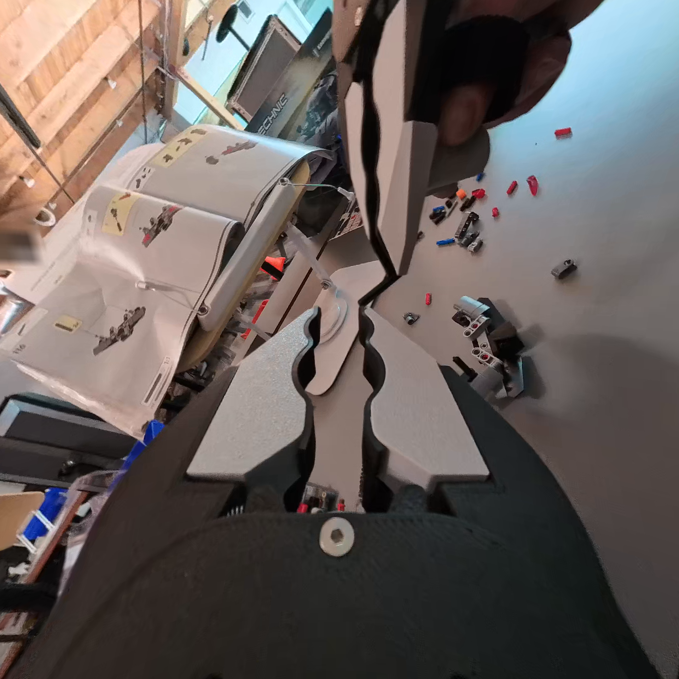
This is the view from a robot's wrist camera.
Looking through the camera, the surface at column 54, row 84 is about 367.6 cm away.
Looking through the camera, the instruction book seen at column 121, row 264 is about 33.3 cm away.
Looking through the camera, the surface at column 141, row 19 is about 422.4 cm away.
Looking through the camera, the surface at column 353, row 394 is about 33.8 cm away.
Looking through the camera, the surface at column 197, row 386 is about 200.9 cm away.
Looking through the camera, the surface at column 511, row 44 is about 11.2 cm away.
